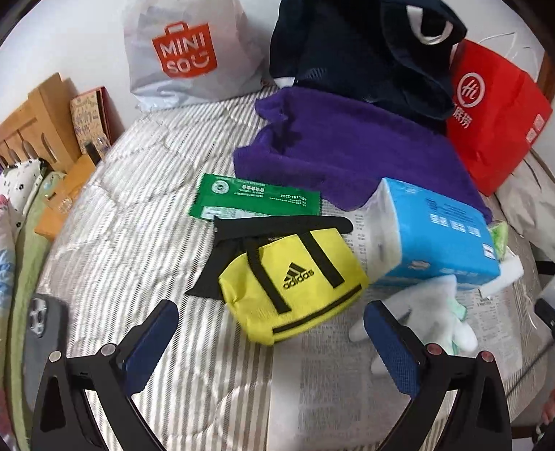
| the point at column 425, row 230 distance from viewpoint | 15.1 cm. |
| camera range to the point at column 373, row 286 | 18.5 cm. |
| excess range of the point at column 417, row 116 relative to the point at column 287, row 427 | 19.2 cm. |
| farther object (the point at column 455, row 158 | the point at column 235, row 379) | The point at column 455, row 158. |
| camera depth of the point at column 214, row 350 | 14.3 cm. |
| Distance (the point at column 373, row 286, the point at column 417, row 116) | 31.8 cm. |
